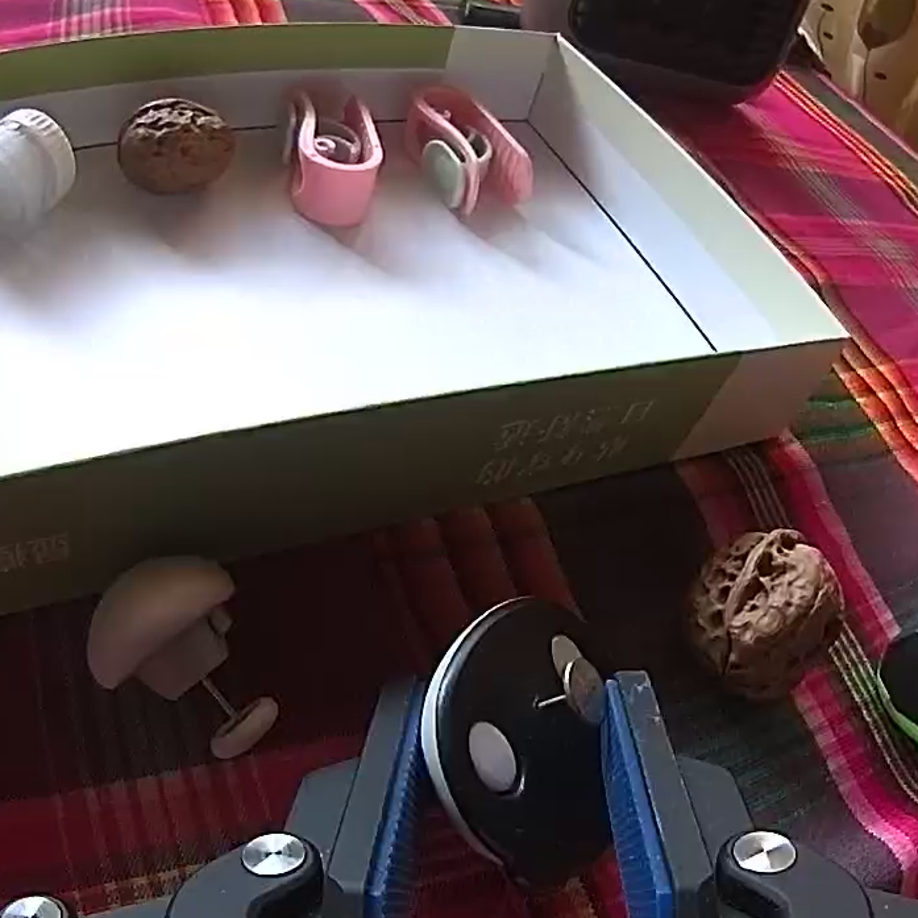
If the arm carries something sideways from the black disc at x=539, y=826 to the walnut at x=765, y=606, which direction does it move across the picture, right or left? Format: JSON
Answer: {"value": "right"}
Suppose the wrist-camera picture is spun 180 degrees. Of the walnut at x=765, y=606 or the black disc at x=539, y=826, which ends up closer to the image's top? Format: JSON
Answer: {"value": "the black disc"}
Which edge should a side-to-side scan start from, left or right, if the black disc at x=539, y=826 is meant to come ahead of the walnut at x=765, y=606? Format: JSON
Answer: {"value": "left"}
